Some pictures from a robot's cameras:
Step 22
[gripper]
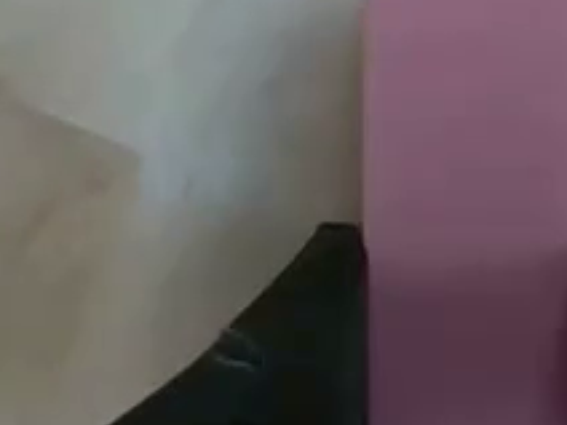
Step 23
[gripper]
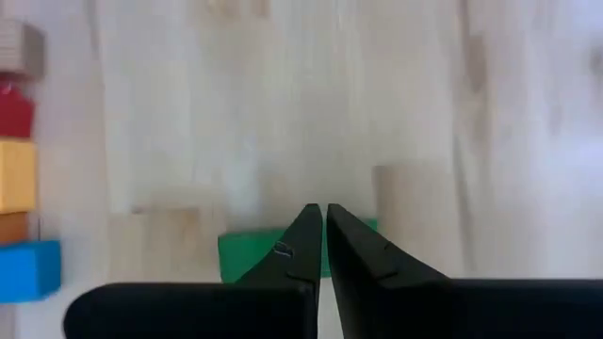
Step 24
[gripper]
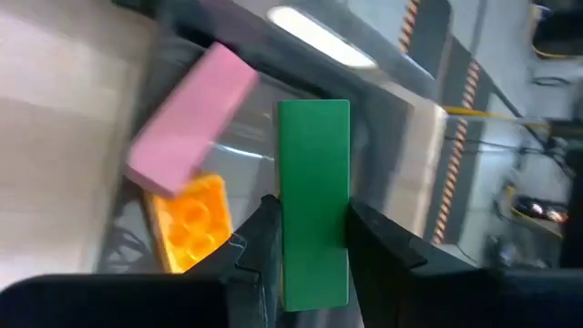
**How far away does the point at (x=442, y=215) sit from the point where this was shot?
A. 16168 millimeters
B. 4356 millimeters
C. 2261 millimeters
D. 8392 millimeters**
C

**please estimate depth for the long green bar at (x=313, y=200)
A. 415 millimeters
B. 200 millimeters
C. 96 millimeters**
C

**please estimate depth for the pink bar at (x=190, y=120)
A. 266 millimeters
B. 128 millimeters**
B

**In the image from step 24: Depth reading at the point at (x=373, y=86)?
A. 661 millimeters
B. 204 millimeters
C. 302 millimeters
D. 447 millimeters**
B

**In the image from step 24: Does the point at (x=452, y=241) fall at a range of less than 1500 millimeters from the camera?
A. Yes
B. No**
B

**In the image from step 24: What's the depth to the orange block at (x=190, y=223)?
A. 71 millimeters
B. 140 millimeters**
B

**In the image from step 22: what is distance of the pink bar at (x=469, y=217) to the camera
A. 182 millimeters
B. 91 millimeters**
B

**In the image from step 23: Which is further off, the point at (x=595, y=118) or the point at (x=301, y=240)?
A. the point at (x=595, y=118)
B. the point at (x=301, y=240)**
A

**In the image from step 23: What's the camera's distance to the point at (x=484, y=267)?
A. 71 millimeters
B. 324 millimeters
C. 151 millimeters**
C

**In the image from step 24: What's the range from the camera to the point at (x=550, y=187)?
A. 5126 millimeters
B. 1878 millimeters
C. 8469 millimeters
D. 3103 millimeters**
D

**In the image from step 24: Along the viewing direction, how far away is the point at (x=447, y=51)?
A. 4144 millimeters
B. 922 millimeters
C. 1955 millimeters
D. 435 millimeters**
C

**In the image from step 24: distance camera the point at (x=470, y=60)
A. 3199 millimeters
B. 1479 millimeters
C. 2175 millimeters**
C

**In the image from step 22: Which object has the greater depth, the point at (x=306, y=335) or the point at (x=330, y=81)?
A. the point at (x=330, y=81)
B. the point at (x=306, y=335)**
A

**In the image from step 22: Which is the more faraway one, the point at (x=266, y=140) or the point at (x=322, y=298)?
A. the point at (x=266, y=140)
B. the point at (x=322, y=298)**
A

